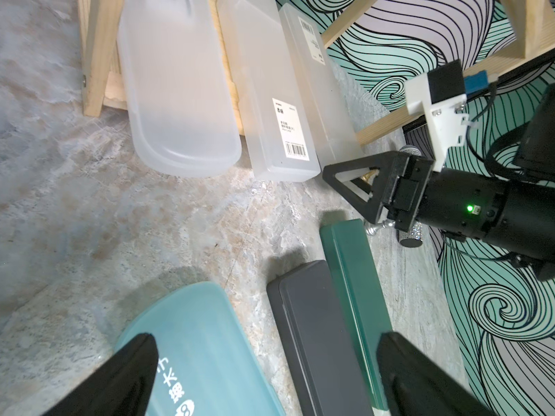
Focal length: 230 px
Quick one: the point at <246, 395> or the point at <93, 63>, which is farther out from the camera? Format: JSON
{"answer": "point at <246, 395>"}
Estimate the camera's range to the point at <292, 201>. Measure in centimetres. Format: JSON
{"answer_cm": 27.5}
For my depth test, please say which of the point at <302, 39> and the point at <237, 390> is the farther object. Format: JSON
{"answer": "point at <302, 39>"}
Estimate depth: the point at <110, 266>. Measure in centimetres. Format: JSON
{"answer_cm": 13.9}
